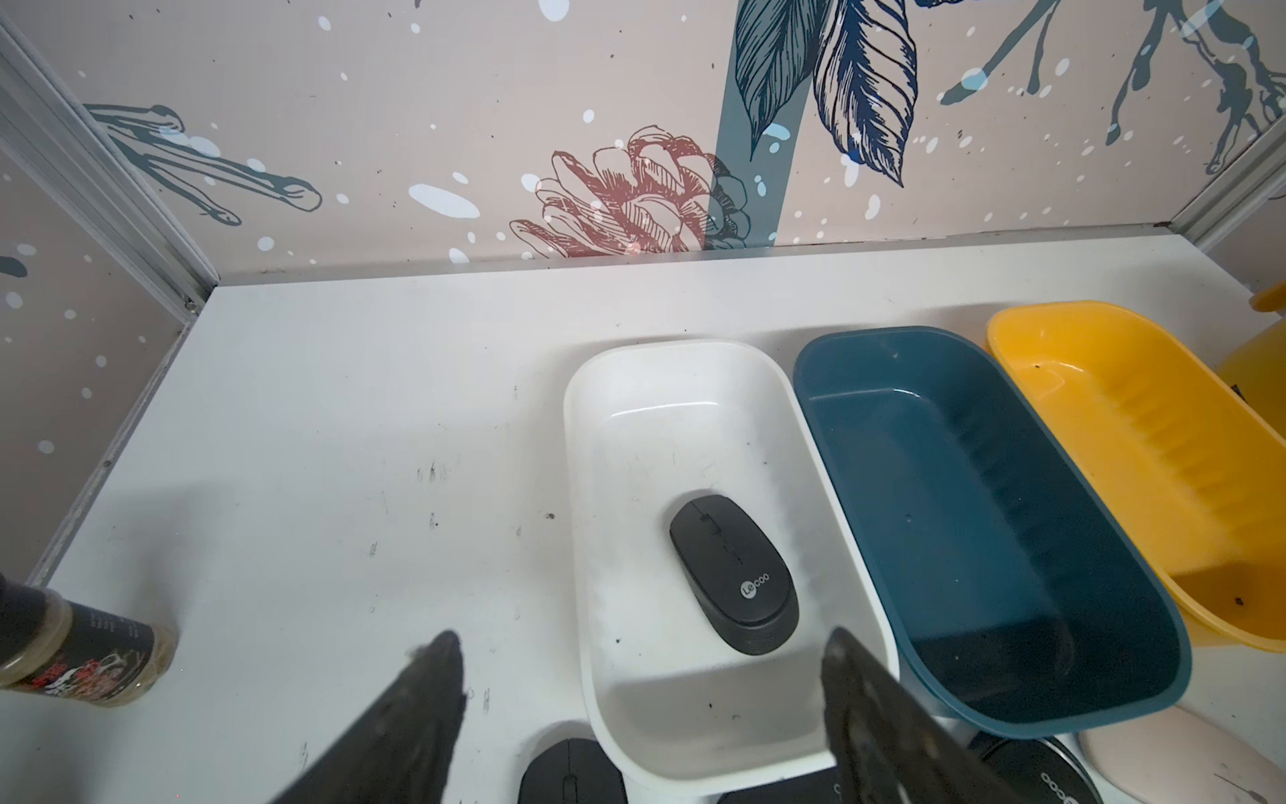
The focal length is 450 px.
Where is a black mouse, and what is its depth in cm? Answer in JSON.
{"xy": [734, 567], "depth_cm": 28.3}
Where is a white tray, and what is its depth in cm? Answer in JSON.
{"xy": [680, 414], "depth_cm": 37.9}
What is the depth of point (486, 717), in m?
0.261
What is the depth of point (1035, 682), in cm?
27.9
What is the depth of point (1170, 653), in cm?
24.2
